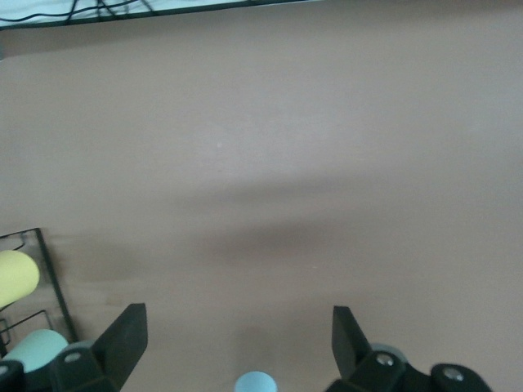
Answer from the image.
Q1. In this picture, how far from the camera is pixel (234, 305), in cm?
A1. Around 54.9 cm.

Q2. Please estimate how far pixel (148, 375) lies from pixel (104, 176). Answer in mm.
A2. They're about 364 mm apart.

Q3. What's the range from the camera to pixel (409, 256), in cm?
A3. 54.0 cm.

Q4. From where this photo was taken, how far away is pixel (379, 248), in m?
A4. That's 0.538 m.

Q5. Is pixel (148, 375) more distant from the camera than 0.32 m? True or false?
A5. true

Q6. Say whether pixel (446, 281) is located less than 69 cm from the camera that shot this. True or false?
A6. true

